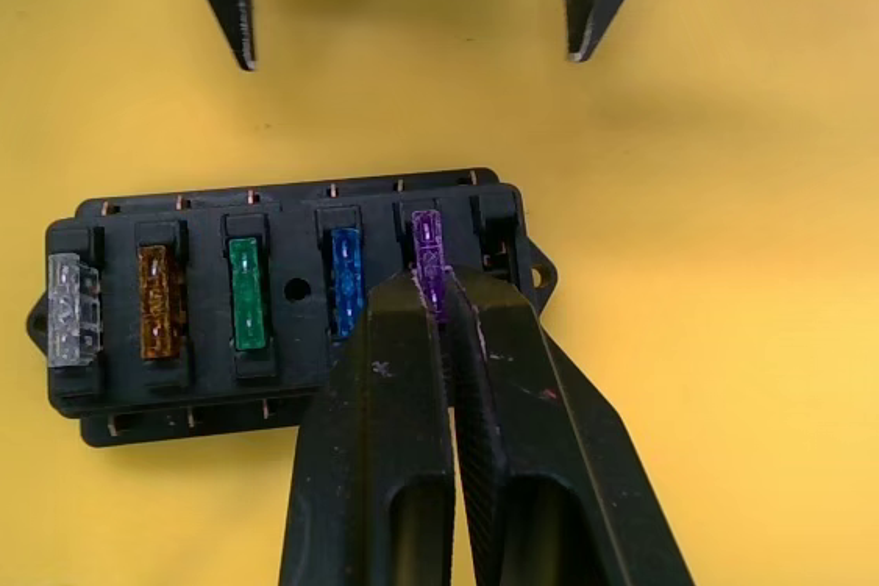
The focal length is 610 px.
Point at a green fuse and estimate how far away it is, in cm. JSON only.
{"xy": [245, 275], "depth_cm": 11.6}
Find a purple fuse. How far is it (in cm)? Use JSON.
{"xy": [427, 221], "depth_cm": 11.7}
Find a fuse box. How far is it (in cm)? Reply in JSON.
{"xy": [197, 313], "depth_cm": 11.8}
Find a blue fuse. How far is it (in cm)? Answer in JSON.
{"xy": [345, 239], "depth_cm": 11.9}
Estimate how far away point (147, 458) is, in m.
0.134
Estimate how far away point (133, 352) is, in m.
0.115
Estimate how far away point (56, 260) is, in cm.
11.2
